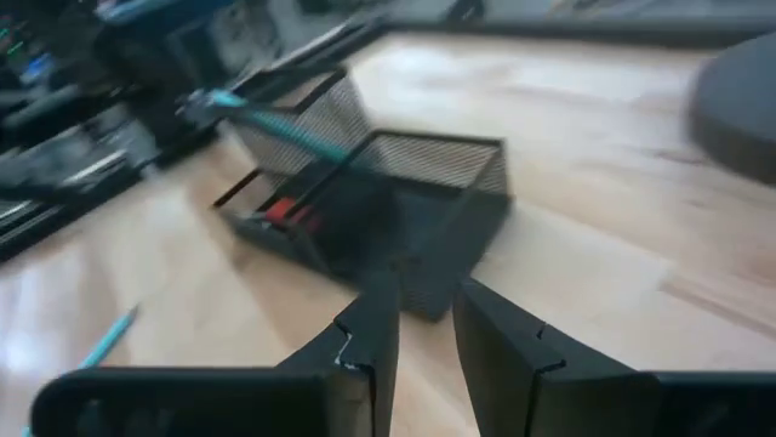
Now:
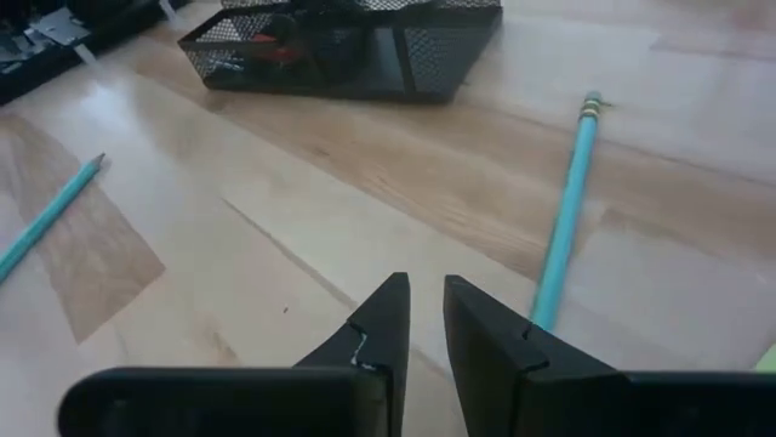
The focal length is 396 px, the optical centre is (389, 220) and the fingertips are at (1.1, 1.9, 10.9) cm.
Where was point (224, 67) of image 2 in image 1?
[251, 225]
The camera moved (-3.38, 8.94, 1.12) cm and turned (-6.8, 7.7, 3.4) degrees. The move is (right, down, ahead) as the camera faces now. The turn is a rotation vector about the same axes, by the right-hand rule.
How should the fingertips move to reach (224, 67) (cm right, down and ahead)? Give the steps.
Same point in image 1: (251, 225)
Lens distortion: small
Without the rotation = (251, 225) rotated by (6.8, -7.7, -3.4) degrees = (186, 187)
Shift in y = 187 − 67 = 120 px
Pixels from centre = 187 − 220 = -33 px
Depth = (focal length × move down − pixels from centre × move ahead) / shift = (396 × 8.94 − (-33) × 1.12) / 120 = (3540.24 − (-36.96)) / 120 = 3577.2 / 120 = 29.8 cm
Right of the camera ≈ -12.5 cm
Down from the camera ≈ -11.7 cm
From the fingertips = (right, down, depth) − fingertips = (-12.5, -11.7, 29.8) − (1.1, 1.9, 10.9) = (-13.6, -13.6, 18.9) cm
Between the fingers? no
